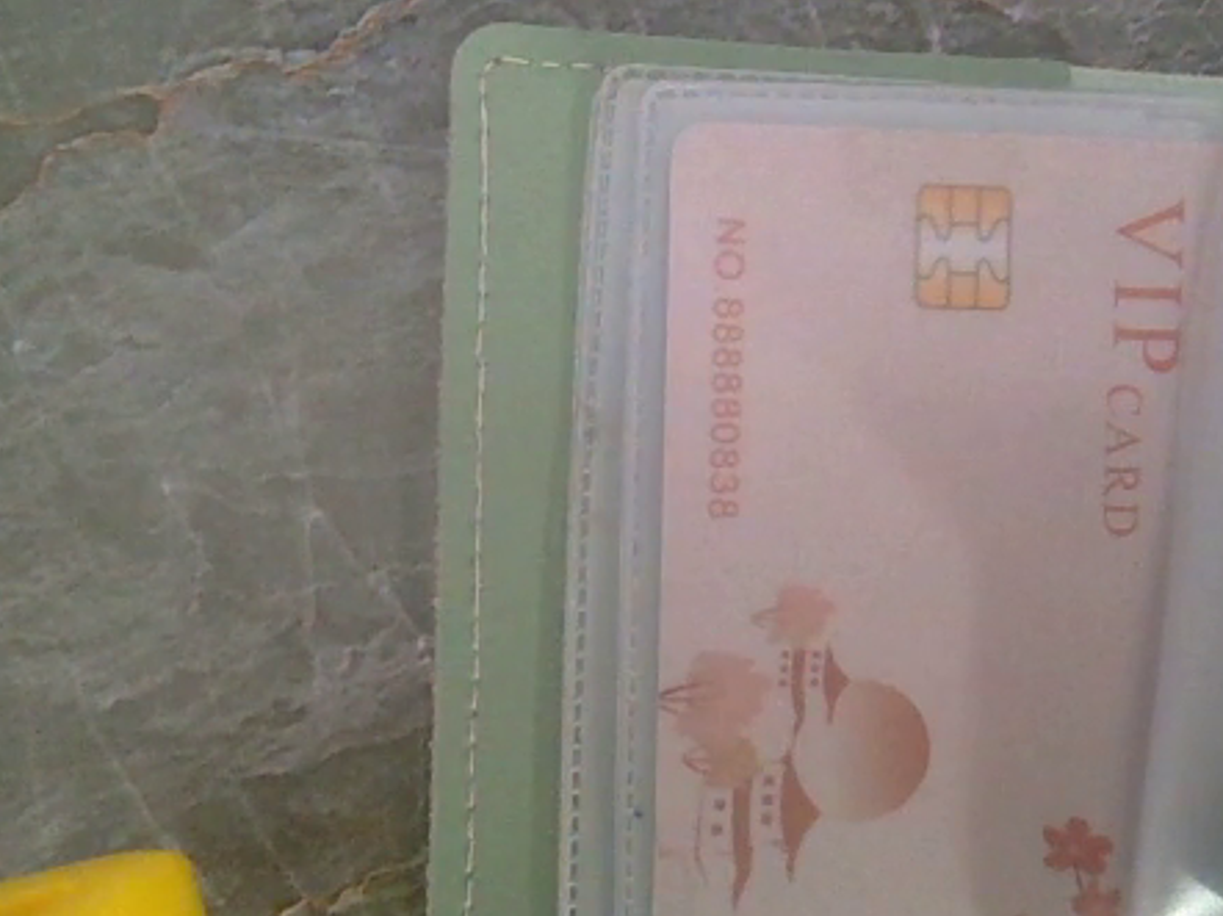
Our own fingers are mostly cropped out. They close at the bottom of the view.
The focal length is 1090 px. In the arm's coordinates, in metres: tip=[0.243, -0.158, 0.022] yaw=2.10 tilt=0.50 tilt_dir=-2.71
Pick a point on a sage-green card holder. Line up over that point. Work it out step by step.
Sage-green card holder: pixel (513, 640)
Spot straight below the gripper: (731, 861)
Gap right in the image ≈ -0.021 m
Gap up in the image ≈ 0.020 m
Image right, in the arm's axes = (cos(yaw), sin(yaw)) = (cos(2.10), sin(2.10)) = (-0.505, 0.863)
Image up, in the arm's axes = (-sin(yaw), cos(yaw)) = (-0.863, -0.505)
Move = gap right × image right + gap up × image up = -0.021 × (-0.505, 0.863) + 0.020 × (-0.863, -0.505) = (-0.007, -0.028) m
New position = tip + move = (0.243, -0.158) + (-0.007, -0.028) = (0.236, -0.186) m
Length of the move = √((-0.007)² + (-0.028)²) = 0.029 m
Lined up to begin with (within 0.02 m)? 0.029 ≥ 0.02, so no
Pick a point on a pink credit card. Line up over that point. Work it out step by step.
Pink credit card: pixel (900, 585)
Spot straight below the gripper: (731, 861)
Gap right in the image ≈ 0.016 m
Gap up in the image ≈ 0.025 m
Image right, in the arm's axes = (cos(yaw), sin(yaw)) = (cos(2.10), sin(2.10)) = (-0.505, 0.863)
Image up, in the arm's axes = (-sin(yaw), cos(yaw)) = (-0.863, -0.505)
Move = gap right × image right + gap up × image up = 0.016 × (-0.505, 0.863) + 0.025 × (-0.863, -0.505) = (-0.030, 0.001) m
New position = tip + move = (0.243, -0.158) + (-0.030, 0.001) = (0.213, -0.157) m
Length of the move = √((-0.030)² + 0.001²) = 0.030 m
Lined up to begin with (within 0.02 m)? 0.030 ≥ 0.02, so no
